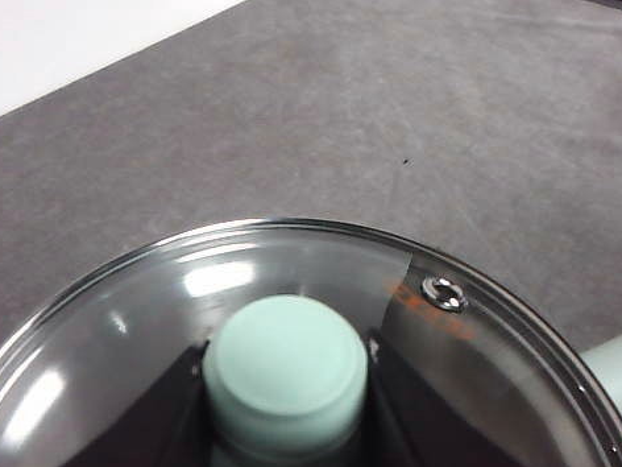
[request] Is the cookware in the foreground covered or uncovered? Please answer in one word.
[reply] Covered
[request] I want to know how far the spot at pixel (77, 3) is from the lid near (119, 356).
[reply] 41.8 cm
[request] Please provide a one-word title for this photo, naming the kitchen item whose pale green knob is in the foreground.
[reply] Lid
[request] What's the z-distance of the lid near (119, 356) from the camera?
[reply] 17.2 cm
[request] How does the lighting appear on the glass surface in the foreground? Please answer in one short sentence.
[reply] Bright white reflections of the lighting are visible on the glass.
